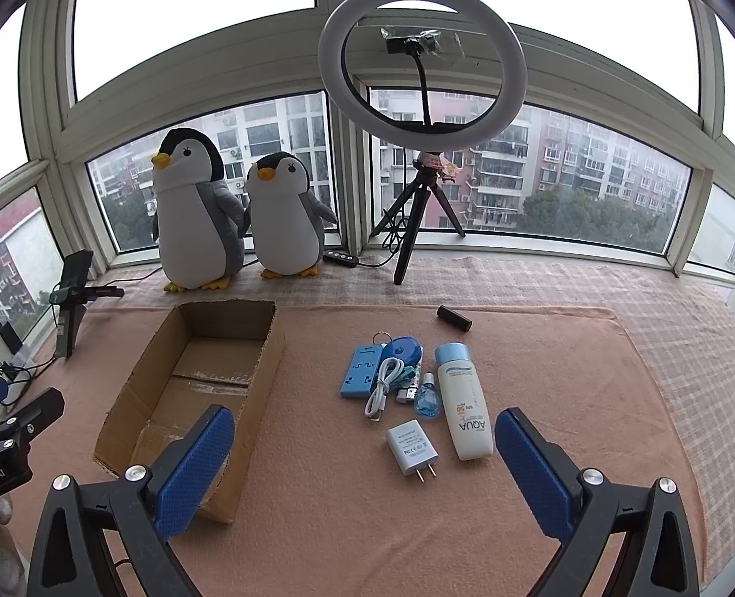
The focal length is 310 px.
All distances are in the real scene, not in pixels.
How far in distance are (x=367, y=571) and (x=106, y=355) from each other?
518mm

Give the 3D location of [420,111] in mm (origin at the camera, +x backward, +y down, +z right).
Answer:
(-453, -319, 90)

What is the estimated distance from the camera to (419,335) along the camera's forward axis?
41.3cm

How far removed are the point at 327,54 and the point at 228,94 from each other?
21.9cm

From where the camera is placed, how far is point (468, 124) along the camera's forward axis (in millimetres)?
354

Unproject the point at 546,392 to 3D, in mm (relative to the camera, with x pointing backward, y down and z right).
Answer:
(-323, 113, 222)

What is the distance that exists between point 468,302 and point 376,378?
0.212 metres

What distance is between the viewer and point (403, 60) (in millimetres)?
356

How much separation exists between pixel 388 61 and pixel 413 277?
1.180ft

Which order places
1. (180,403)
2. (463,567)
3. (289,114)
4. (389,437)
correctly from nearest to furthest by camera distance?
(463,567) → (389,437) → (180,403) → (289,114)

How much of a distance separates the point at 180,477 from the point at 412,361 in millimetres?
305

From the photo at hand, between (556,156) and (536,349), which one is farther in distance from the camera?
(556,156)

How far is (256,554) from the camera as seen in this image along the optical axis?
196 mm

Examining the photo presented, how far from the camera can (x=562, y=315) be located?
0.432m

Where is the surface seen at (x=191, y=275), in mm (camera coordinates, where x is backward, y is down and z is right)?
(-504, -46, -322)

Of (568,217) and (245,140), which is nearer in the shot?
(245,140)

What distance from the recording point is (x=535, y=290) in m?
0.491

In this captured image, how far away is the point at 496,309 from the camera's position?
0.450 metres

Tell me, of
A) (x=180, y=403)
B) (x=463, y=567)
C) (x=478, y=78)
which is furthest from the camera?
(x=478, y=78)

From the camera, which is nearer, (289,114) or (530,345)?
(530,345)

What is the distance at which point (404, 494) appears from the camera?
0.247m

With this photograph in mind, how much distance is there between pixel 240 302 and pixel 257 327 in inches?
1.66

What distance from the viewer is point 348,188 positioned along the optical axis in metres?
0.506
